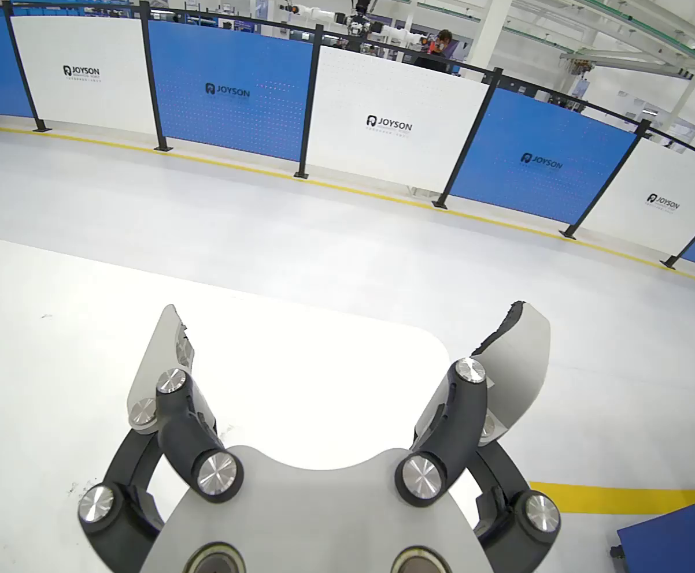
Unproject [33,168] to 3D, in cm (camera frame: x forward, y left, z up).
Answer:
(183.5, 245.3, 92.9)

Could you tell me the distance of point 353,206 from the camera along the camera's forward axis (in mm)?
2286

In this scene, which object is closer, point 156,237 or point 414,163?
point 156,237

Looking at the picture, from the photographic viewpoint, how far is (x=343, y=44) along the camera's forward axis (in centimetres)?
201.7

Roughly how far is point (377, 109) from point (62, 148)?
2708 mm

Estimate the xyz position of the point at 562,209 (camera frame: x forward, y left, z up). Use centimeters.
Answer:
(273.4, -205.5, 73.0)

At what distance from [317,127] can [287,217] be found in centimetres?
89.3

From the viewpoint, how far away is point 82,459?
0.808 feet

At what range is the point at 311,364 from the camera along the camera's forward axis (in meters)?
0.39

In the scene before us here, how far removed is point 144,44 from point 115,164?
0.99 metres

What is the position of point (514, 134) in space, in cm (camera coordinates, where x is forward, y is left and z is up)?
(233.7, -136.6, 126.1)

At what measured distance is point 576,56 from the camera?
4347 mm

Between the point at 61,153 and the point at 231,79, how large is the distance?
5.166 feet

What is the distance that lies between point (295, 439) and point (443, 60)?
8.875 feet

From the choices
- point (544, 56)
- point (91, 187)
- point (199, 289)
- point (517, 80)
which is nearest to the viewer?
point (199, 289)

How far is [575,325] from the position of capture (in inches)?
70.07

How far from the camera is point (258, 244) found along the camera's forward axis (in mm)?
1711

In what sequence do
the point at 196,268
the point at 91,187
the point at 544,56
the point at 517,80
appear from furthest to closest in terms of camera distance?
the point at 544,56, the point at 517,80, the point at 91,187, the point at 196,268

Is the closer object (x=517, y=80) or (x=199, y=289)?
(x=199, y=289)

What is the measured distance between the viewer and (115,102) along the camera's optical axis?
7.284 ft

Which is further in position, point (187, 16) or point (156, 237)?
point (187, 16)

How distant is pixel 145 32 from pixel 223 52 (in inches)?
24.77

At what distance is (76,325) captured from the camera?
0.35 m
